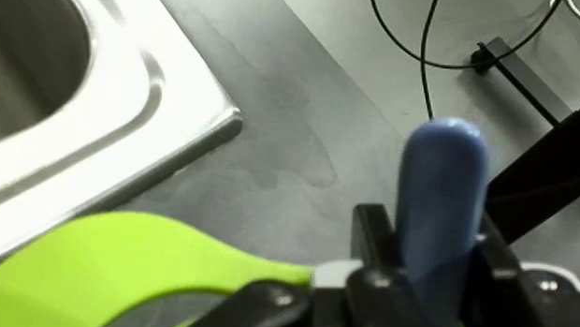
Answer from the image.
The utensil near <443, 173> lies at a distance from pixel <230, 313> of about 5.5cm.
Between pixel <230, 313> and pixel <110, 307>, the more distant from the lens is pixel <110, 307>.
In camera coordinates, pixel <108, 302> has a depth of 15.8cm.
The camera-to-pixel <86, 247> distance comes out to 16.8cm.
